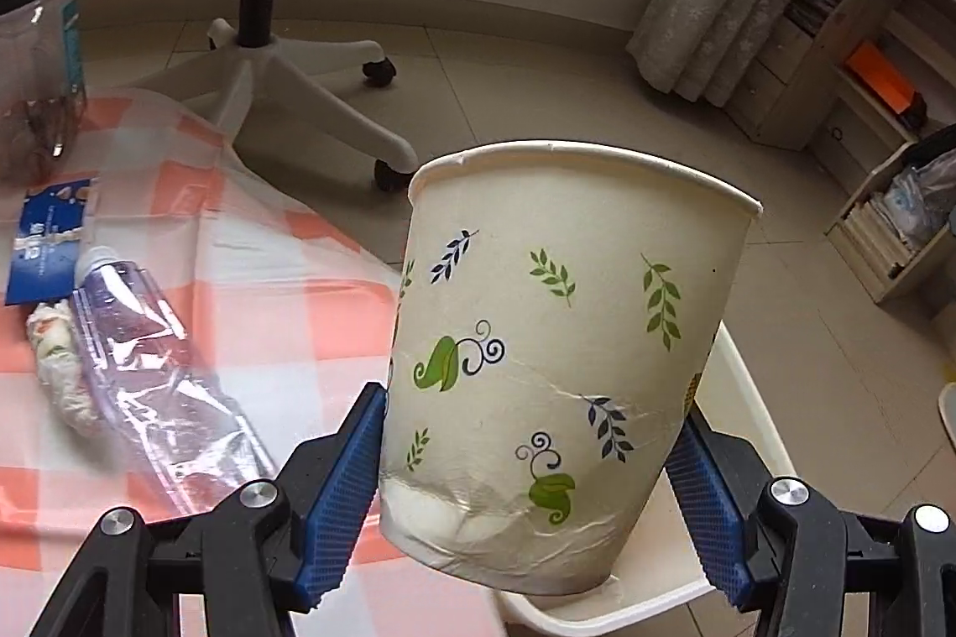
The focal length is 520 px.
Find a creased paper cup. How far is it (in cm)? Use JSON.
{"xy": [565, 289], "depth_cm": 8.4}
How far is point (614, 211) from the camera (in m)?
0.084
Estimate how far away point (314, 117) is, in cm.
66.5
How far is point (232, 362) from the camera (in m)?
0.241
